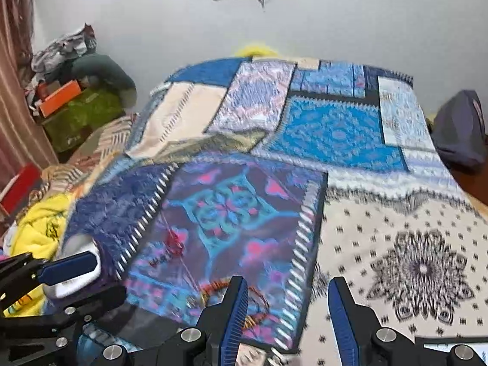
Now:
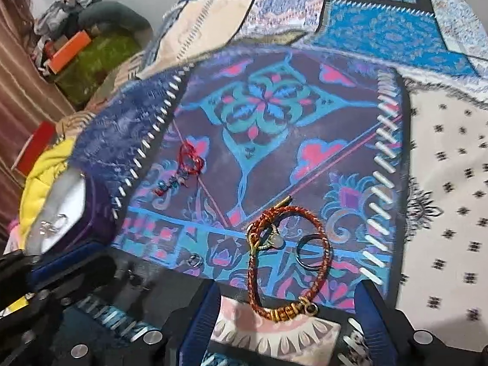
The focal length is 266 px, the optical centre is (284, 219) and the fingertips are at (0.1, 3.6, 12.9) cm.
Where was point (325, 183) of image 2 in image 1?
[261, 267]
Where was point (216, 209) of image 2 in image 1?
[192, 279]
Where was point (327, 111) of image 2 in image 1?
[265, 219]
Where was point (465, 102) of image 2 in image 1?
[371, 204]
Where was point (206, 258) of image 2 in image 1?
[185, 310]
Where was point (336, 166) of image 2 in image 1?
[268, 257]
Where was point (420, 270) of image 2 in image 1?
[317, 321]
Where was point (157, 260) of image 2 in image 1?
[151, 309]
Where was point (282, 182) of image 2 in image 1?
[234, 265]
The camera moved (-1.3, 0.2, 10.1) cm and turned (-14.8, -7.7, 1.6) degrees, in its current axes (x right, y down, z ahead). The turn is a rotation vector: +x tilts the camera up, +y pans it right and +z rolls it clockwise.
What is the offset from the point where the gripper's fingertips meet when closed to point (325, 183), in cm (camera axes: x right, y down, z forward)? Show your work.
In image 1: (261, 267)
Lens distortion: small
Corrected for the turn = (261, 267) rotated by (14.8, 7.7, -1.6) degrees = (297, 198)
Parallax in x = 297 − 325 = -28 px
Pixels from centre = 297 − 284 = 13 px
Depth = (focal length × move right − pixels from centre × move ahead) / parallax = (266 × (-1.3) − 13 × 10.1) / (-28) = (-345.8 − 131.3) / (-28) = -477.1 / (-28) = 17.0 cm
Right of the camera = (x − centre x) × depth / focal length = (325 − 284) × 17.0 / 266 = 2.6 cm
Down from the camera = (y − centre y) × depth / focal length = (183 − 219) × 17.0 / 266 = -2.3 cm
Offset = (right, down, depth) − fingertips = (2.6, -2.3, 17.0) − (0.1, 3.6, 12.9) = (2.5, -5.9, 4.1) cm
Between the fingers? no
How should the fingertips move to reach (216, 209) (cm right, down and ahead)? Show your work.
In image 1: (192, 279)
Lens distortion: too large to triangulate
Estimated depth ≈ 17.6 cm
Right of the camera = (x − centre x) × depth / focal length = (216 − 284) × 17.6 / 266 = -4.5 cm
Down from the camera = (y − centre y) × depth / focal length = (209 − 219) × 17.6 / 266 = -0.7 cm
Offset = (right, down, depth) − fingertips = (-4.5, -0.7, 17.6) − (0.1, 3.6, 12.9) = (-4.6, -4.3, 4.7) cm
Between the fingers? no
